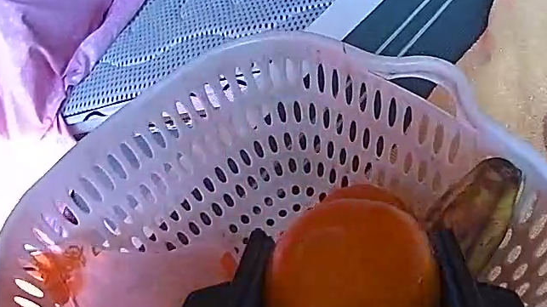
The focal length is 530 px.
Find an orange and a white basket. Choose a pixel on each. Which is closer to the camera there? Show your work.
Orange: pixel (354, 288), depth ≈ 9.6 cm
White basket: pixel (278, 120), depth ≈ 22.7 cm
Depths: 9.6 < 22.7
Closer to the camera: orange
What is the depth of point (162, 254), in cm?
16.7
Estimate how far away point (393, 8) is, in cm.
35.8
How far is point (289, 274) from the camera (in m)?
0.100
